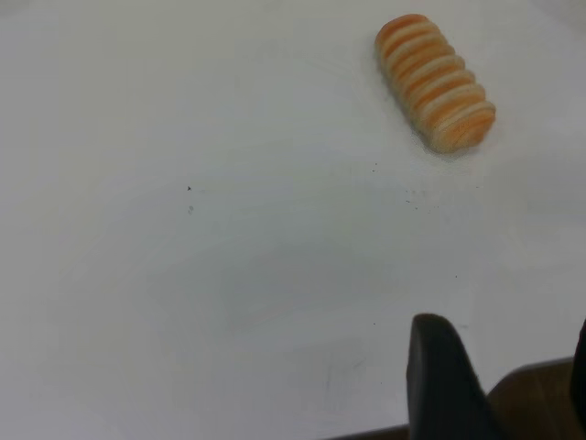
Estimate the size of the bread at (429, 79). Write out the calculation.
Actual size: about 13.9 cm
Endpoints: (390, 22), (475, 145)
Size in pixels = sqrt((475 - 390)^2 + (145 - 22)^2) = 150 px
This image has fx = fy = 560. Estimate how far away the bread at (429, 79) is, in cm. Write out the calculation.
Depth = focal length * actual size / size in pixels = 560 * 13.9 / 150 = 51.9 cm
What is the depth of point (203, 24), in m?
0.588
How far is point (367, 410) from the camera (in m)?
0.410
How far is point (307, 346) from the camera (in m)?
0.434
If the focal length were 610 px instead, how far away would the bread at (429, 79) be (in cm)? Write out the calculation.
Depth = focal length * actual size / size in pixels = 610 * 13.9 / 150 = 56.5 cm
